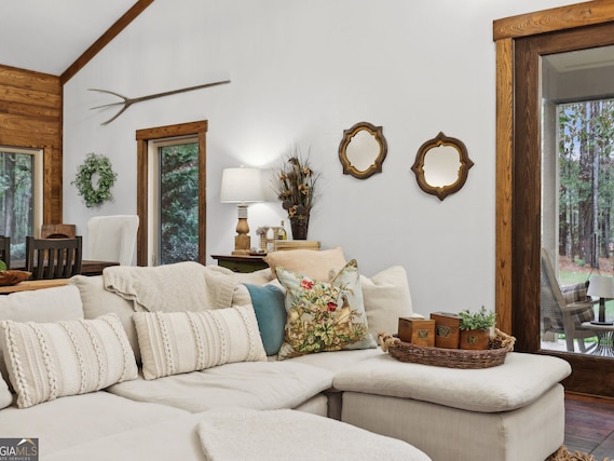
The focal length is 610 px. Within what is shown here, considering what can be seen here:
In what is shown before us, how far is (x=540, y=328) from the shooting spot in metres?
3.86

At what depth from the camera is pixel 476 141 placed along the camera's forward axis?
405 cm

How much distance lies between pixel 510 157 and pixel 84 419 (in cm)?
300

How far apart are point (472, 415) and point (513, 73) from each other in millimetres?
2467

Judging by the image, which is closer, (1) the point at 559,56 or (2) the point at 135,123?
(1) the point at 559,56

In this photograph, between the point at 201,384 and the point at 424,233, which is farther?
the point at 424,233

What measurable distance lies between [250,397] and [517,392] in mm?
965

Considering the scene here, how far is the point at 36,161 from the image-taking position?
22.7 feet

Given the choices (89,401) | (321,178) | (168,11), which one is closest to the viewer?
(89,401)

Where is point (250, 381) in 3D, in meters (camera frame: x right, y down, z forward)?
(-0.22, 0.59, 2.40)

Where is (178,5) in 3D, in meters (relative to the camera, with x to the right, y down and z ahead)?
(-1.24, -2.17, 5.95)

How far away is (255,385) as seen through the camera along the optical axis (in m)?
2.34

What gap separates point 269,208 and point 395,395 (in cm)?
298

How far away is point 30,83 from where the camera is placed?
6755mm

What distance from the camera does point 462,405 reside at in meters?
2.26

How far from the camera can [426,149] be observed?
424 cm

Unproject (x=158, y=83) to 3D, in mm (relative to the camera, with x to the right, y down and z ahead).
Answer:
(-1478, -1457, 6114)

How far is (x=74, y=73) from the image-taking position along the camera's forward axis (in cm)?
693

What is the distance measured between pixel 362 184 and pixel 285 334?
74.9 inches

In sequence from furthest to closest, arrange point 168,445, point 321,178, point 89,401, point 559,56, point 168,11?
point 168,11, point 321,178, point 559,56, point 89,401, point 168,445

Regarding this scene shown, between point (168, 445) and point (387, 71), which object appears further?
point (387, 71)

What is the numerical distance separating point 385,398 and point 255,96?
137 inches

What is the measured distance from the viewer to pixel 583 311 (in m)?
3.75
